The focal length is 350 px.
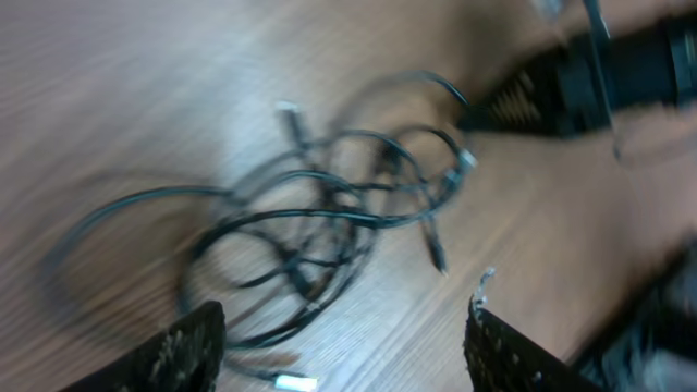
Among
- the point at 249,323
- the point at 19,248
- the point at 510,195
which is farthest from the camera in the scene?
the point at 510,195

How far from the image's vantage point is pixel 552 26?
0.35 meters

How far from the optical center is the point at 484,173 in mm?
339

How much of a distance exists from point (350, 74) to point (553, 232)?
280mm

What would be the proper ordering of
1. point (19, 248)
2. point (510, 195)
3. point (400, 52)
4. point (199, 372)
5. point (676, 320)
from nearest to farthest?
point (199, 372) → point (19, 248) → point (400, 52) → point (510, 195) → point (676, 320)

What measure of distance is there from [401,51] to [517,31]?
0.430ft

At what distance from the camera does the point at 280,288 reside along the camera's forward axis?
277 millimetres

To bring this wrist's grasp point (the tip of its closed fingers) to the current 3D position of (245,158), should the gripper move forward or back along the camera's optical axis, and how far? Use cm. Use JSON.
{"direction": "forward", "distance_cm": 16.2}

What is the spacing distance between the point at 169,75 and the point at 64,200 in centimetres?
10.3

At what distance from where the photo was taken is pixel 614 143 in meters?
0.41

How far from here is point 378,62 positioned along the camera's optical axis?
28.7 centimetres

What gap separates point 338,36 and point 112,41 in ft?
0.50

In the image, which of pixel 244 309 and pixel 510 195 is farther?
pixel 510 195

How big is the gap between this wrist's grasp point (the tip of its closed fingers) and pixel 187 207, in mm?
190

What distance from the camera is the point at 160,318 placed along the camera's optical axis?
24.7 centimetres

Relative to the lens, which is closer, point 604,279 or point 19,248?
point 19,248

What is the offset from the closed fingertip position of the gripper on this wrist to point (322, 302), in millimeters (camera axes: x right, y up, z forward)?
(-21, -53, 196)

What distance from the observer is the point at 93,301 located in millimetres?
231

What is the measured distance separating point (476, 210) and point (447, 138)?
77 millimetres

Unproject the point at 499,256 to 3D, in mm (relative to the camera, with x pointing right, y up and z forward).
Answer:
(152, -61, 358)

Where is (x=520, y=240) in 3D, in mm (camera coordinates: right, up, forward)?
(177, -45, 366)

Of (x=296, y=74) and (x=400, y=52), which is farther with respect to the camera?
(x=400, y=52)

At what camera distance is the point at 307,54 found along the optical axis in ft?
0.87

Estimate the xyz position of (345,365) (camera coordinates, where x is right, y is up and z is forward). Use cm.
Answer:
(-0.3, -14.7, 30.6)

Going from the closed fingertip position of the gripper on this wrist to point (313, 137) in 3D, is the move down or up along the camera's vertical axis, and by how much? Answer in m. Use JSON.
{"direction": "up", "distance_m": 0.079}

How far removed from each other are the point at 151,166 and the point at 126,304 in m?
0.10

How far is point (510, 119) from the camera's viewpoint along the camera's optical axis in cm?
26.0
